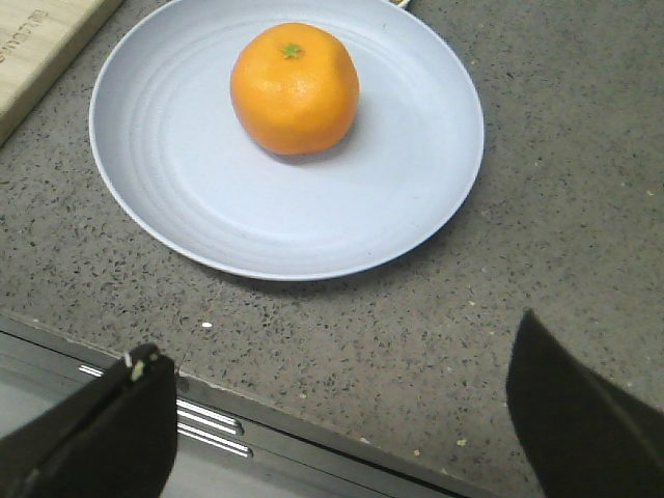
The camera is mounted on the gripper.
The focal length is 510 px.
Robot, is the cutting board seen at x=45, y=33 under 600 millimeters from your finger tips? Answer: yes
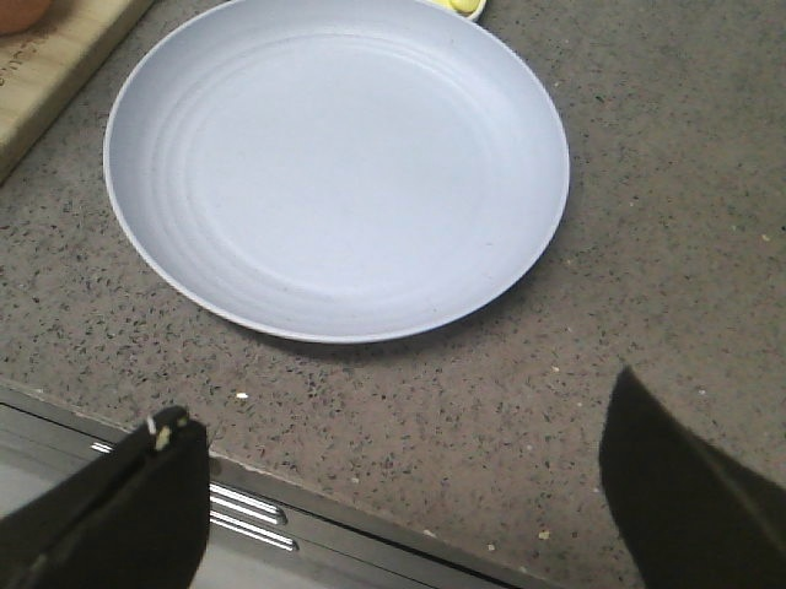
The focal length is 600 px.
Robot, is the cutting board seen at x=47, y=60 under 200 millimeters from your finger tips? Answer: no
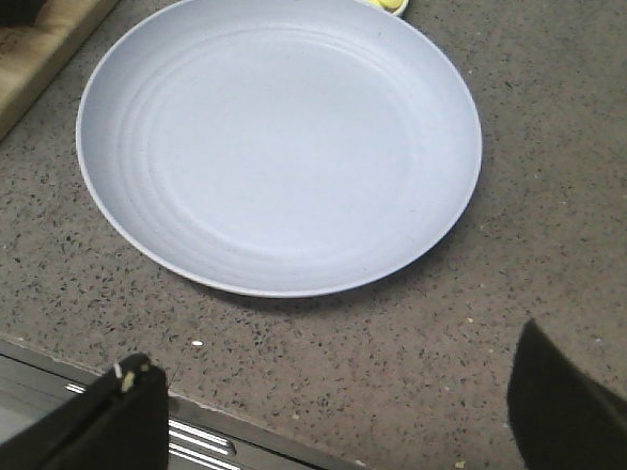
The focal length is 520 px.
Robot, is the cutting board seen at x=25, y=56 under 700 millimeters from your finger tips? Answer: yes
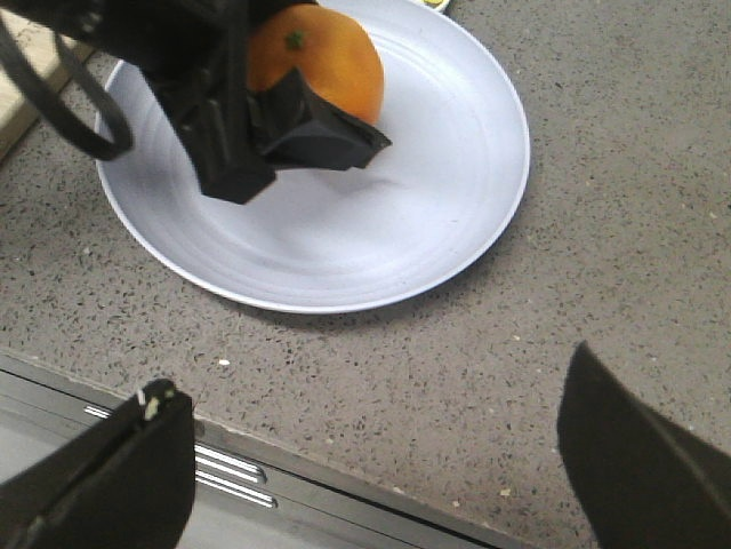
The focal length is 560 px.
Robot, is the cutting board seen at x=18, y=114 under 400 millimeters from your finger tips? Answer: yes
